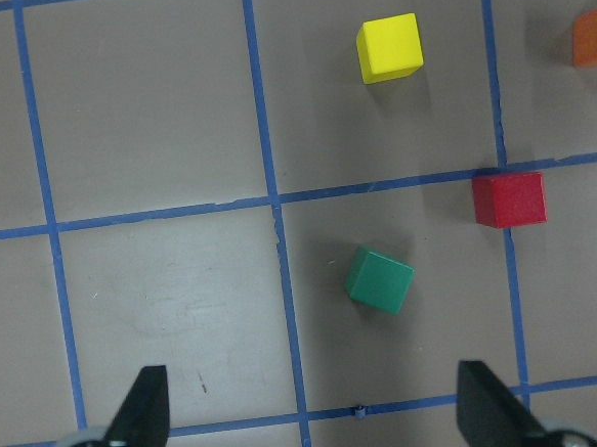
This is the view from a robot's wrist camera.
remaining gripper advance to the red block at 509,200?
295 mm along the approach axis.
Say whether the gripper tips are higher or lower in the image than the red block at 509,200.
In the image, the gripper tips appear lower than the red block at 509,200.
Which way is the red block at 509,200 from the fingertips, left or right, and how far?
That's 210 mm right.
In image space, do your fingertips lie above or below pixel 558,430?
The fingertips appear above pixel 558,430 in the picture.
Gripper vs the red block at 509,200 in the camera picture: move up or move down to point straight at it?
Should be up.
